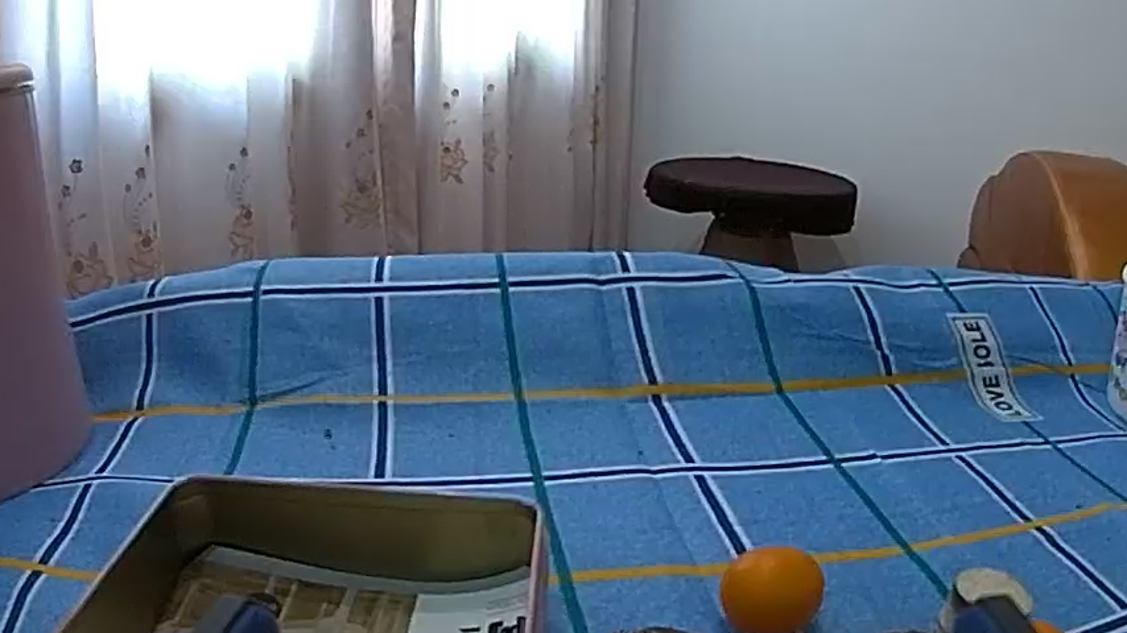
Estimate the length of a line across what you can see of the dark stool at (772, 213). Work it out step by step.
Real size ~ 58.3 cm
Edges: (645, 190), (850, 228)
Size in pixels = sqrt((850 - 645)**2 + (228 - 190)**2) = 208 px
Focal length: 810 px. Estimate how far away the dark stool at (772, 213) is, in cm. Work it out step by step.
Depth = focal length * real size / size in pixels = 810 * 58.3 / 208 = 227.0 cm
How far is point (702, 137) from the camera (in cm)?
261.3
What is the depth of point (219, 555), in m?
0.297
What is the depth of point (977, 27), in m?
2.186
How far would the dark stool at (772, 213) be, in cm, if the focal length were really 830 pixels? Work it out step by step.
Depth = focal length * real size / size in pixels = 830 * 58.3 / 208 = 232.6 cm
